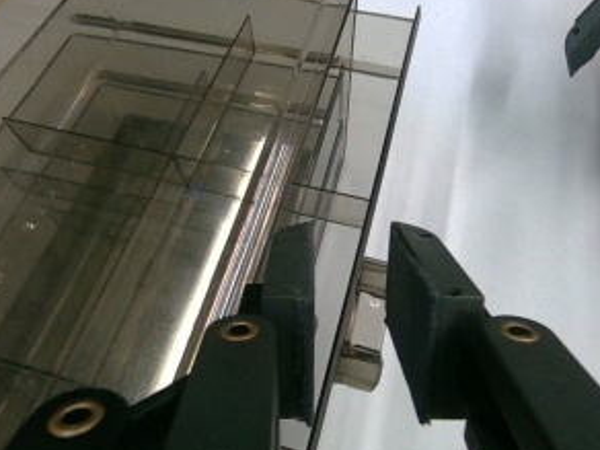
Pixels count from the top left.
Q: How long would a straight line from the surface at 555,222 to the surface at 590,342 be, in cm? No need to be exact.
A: Around 6 centimetres, point to point.
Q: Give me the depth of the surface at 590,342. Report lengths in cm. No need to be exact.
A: Approximately 20 centimetres.
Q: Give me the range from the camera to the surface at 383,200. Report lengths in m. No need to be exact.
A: About 0.24 metres from the camera.
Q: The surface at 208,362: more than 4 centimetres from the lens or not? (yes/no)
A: Yes
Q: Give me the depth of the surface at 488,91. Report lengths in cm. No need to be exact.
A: Estimated at 28 centimetres.
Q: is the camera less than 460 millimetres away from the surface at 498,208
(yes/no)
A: Yes
